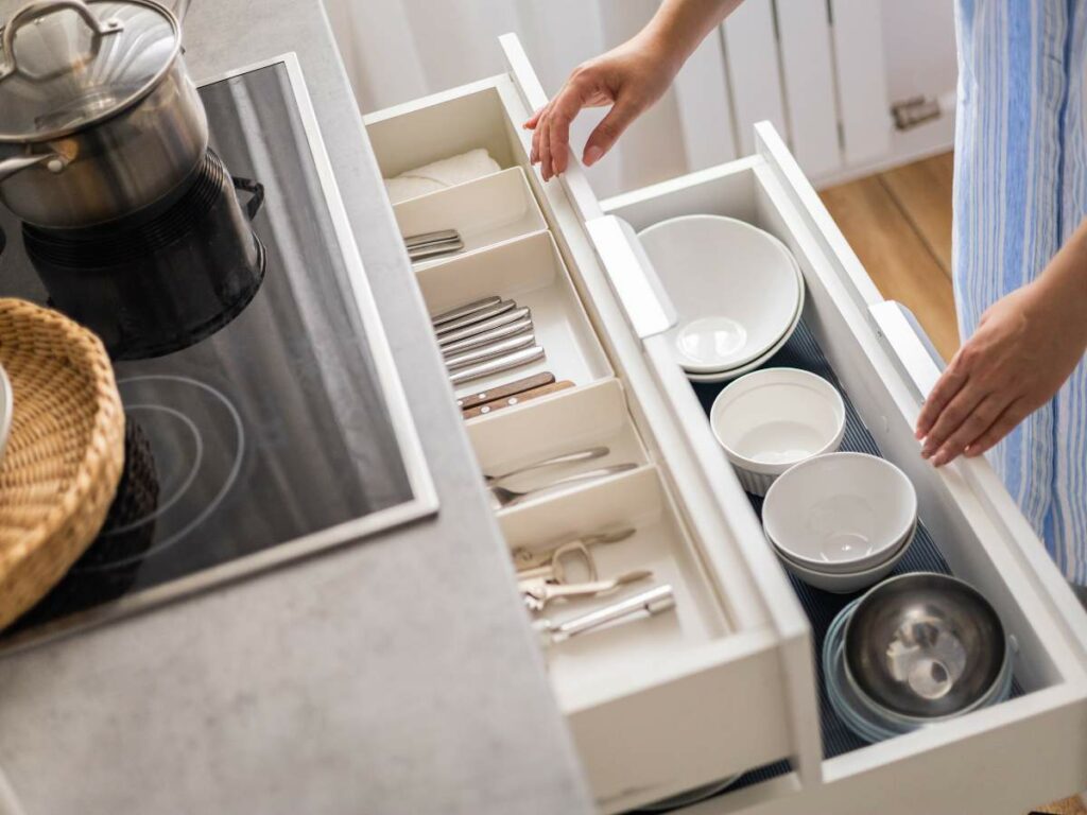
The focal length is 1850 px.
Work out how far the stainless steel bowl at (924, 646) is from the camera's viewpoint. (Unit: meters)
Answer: Roughly 1.81 metres.
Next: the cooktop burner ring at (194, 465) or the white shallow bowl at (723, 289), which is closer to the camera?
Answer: The cooktop burner ring is closer to the camera.
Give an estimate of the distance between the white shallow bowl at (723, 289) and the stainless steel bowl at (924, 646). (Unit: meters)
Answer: 0.63 metres
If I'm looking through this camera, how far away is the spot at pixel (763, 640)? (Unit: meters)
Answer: The camera is 1.50 metres from the spot at pixel (763, 640).
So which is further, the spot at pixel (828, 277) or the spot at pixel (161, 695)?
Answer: The spot at pixel (828, 277), it's more distant.
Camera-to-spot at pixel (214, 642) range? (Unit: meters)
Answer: About 1.46 metres.
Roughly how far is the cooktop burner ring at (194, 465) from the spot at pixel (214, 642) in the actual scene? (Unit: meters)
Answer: ~0.19 metres
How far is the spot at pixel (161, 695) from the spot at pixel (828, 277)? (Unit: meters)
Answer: approx 0.98 metres
